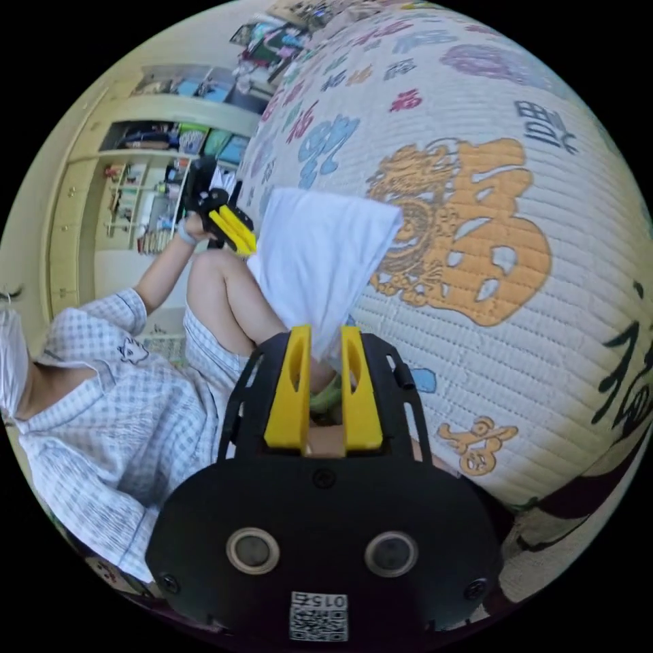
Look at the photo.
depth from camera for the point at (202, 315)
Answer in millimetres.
382 mm
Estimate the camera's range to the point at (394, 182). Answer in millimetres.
147 mm
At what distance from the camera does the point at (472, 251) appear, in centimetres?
10.7 cm
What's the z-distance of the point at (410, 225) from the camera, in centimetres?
14.2 cm
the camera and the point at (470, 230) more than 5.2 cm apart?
yes
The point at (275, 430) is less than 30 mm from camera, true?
no
